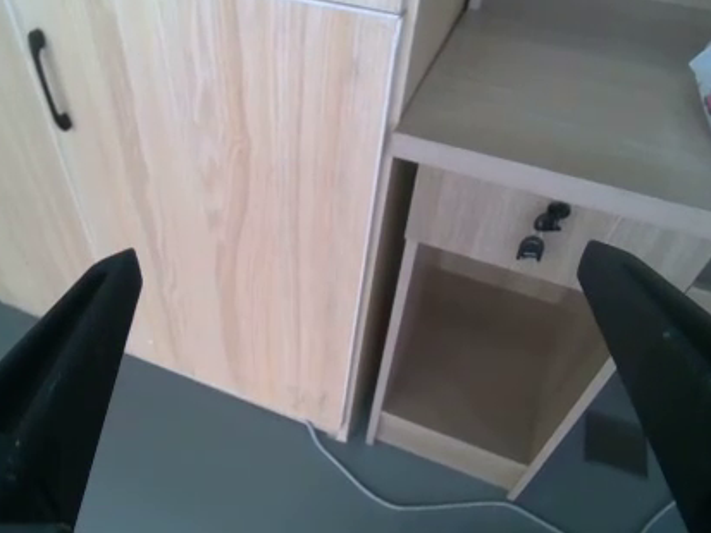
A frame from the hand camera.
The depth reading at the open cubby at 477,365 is 1.088 m.
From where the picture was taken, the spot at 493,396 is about 1.049 m away.
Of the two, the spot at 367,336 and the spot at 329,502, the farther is the spot at 329,502.
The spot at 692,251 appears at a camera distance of 0.567 m.
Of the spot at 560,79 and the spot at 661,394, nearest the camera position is the spot at 661,394.
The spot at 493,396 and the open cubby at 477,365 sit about 0.066 m from each other.
